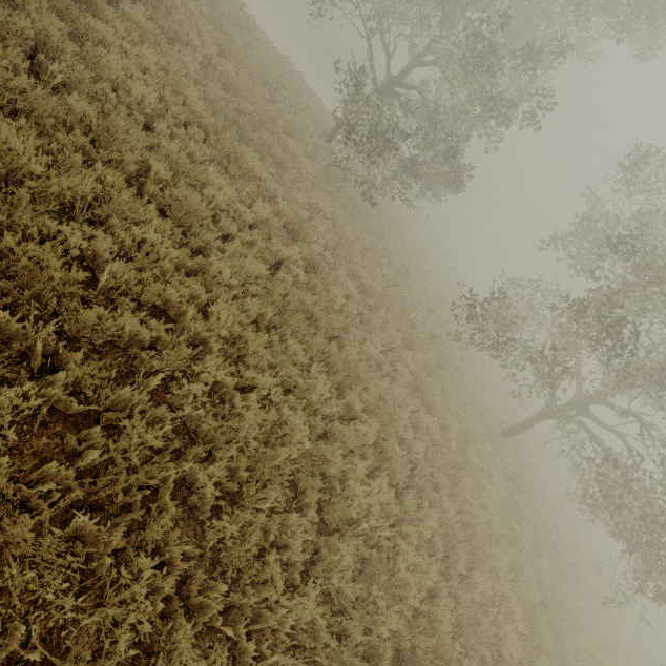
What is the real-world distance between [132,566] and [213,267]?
3.76 metres

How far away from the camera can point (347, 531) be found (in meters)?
4.97

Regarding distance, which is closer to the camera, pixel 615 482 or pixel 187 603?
pixel 187 603

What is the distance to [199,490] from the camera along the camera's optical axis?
3586 mm

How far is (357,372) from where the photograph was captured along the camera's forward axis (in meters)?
6.72

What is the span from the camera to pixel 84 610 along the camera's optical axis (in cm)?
258

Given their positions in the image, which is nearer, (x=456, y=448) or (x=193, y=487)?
(x=193, y=487)

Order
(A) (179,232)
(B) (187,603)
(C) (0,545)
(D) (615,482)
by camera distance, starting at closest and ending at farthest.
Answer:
1. (C) (0,545)
2. (B) (187,603)
3. (A) (179,232)
4. (D) (615,482)

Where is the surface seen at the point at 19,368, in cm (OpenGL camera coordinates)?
(-280, -31, -300)

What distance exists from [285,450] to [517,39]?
22.1 metres

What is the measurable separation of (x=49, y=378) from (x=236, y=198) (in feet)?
15.6

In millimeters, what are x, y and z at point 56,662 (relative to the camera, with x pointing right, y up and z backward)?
(-1839, -2188, -2238)

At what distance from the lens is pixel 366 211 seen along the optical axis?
1529cm

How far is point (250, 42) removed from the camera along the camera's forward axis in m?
14.5

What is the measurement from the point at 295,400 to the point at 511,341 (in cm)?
930

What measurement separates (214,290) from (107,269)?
1722 millimetres

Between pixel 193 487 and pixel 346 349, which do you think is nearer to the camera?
pixel 193 487

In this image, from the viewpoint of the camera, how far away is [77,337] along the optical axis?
350 centimetres

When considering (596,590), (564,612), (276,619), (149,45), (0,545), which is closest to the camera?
(0,545)

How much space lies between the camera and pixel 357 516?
5.16m

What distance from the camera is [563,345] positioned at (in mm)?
9323
